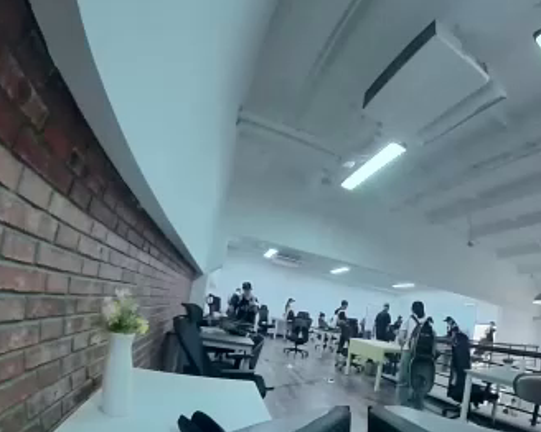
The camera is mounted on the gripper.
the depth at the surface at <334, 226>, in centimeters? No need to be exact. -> 405 cm.
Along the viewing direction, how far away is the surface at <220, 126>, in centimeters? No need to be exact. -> 179 cm.
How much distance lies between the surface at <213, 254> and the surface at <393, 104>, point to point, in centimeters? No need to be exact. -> 291 cm.
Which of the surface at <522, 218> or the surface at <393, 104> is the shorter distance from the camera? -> The surface at <393, 104>.
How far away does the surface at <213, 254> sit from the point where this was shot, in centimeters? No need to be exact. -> 366 cm.
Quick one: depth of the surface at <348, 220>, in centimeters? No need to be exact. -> 412 cm.
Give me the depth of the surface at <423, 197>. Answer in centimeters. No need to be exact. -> 371 cm.
